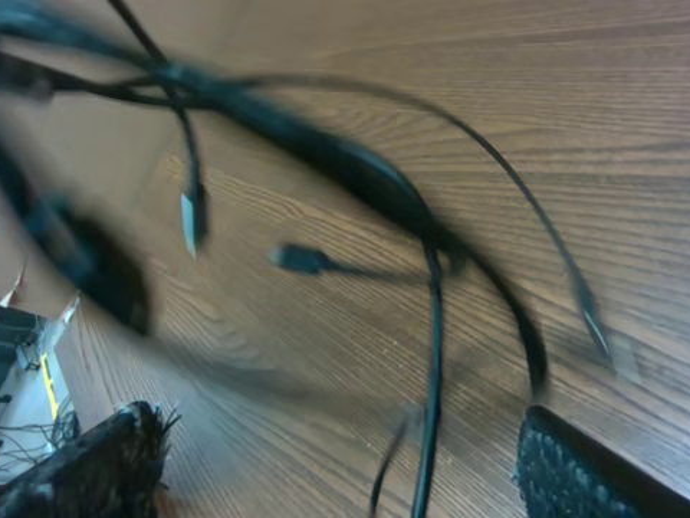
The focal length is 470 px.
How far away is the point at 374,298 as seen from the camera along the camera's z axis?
0.41m

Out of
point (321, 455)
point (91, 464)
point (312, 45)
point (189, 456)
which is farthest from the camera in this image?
point (312, 45)

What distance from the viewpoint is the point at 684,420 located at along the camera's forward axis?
0.24m

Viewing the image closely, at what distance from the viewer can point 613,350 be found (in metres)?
0.28

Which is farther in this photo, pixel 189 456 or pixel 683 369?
pixel 189 456

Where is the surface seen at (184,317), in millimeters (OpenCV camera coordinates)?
(-209, 76, 607)

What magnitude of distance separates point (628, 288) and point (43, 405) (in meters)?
3.16

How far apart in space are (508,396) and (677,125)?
20.8 centimetres

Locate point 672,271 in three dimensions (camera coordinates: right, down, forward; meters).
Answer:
(0.192, 0.007, 0.271)

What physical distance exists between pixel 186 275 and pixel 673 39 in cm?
58.4

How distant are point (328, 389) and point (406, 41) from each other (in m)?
0.39

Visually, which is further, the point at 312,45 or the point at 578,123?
the point at 312,45

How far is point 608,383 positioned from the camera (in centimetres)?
27.0

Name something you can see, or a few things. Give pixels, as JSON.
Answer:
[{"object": "strand", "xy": [433, 377]}]

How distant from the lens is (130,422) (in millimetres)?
81

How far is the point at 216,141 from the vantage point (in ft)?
2.48

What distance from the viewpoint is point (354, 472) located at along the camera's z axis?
1.169 feet

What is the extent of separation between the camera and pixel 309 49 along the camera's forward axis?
2.212ft
